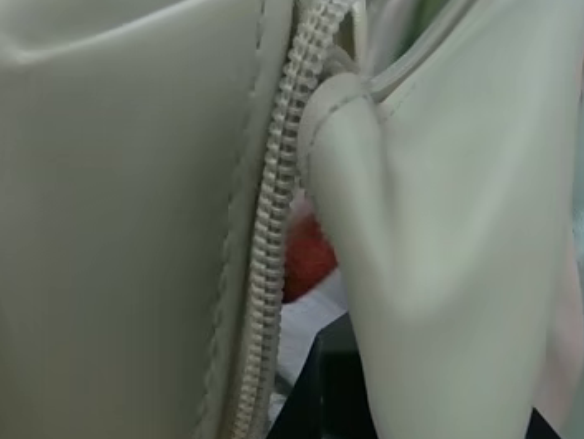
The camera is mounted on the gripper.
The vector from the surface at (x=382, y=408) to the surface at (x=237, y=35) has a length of 4.1 cm.
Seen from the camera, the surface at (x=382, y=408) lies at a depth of 6.0 cm.
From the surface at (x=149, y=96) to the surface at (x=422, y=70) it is 3.9 cm.
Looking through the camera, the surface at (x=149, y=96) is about 7.2 cm away.
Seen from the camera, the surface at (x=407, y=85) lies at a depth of 8.6 cm.
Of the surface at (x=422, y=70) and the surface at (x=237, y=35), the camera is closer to the surface at (x=237, y=35).
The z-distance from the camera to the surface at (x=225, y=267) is 7.6 cm.
